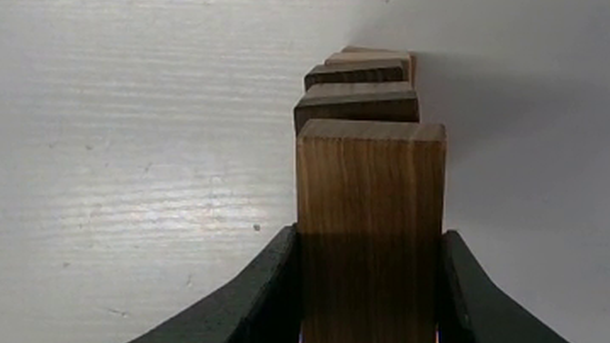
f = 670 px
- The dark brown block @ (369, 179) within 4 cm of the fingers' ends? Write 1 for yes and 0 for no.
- 1
